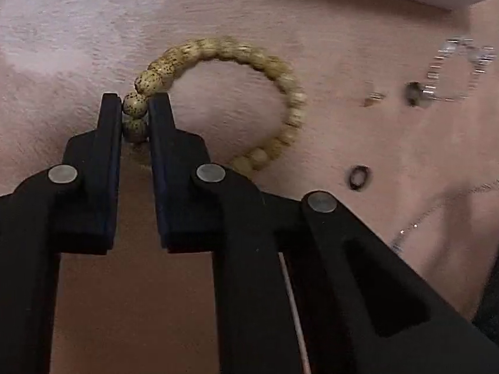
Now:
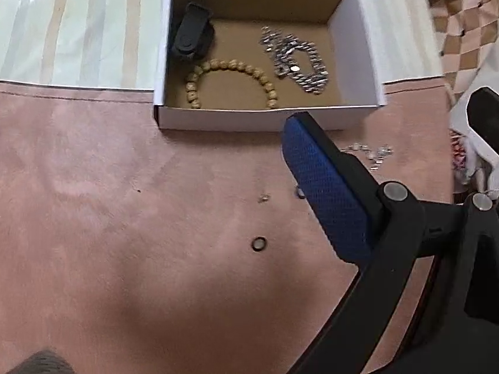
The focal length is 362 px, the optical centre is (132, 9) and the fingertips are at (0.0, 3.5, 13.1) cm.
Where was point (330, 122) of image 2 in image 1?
out of view
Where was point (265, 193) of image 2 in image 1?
[375, 91]
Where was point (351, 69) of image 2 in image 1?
out of view
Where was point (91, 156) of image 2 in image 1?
out of view
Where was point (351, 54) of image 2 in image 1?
out of view
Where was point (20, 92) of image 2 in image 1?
out of view
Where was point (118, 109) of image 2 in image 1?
out of view
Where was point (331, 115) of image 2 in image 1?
out of view
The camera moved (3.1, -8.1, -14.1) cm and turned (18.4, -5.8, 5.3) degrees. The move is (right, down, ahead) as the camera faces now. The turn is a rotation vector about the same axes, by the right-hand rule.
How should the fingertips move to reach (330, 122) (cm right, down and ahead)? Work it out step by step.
In image 1: out of view, so can't triangulate
Depth ≈ 26.0 cm
Right of the camera ≈ 16.7 cm
Down from the camera ≈ 9.5 cm
Offset = (right, down, depth) - fingertips = (16.7, 9.5, 26.0) - (0.0, 3.5, 13.1) = (16.7, 6.0, 12.9) cm
Between the fingers? no
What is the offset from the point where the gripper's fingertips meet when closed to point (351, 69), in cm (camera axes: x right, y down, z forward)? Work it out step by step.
In image 1: out of view, so can't triangulate
Depth ≈ 28.3 cm
Right of the camera ≈ 19.9 cm
Down from the camera ≈ 5.5 cm
Offset = (right, down, depth) - fingertips = (19.9, 5.5, 28.3) - (0.0, 3.5, 13.1) = (19.9, 2.0, 15.2) cm
Between the fingers? no
